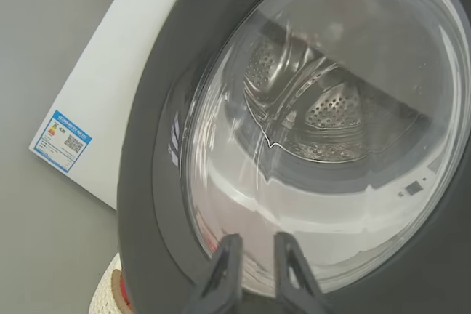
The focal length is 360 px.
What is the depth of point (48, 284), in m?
0.571
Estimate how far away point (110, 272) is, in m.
0.600
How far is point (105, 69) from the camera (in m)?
0.506
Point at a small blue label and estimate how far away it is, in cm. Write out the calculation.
Position in the image: (62, 143)
Edges: (44, 129), (79, 155)
Span in the image = √((79 - 44)² + (155 - 129)²) = 44 px
Physical span ≈ 7.1 cm
Depth = focal length × physical span / span in the image = 360 × 7.1 / 44 = 58.1 cm
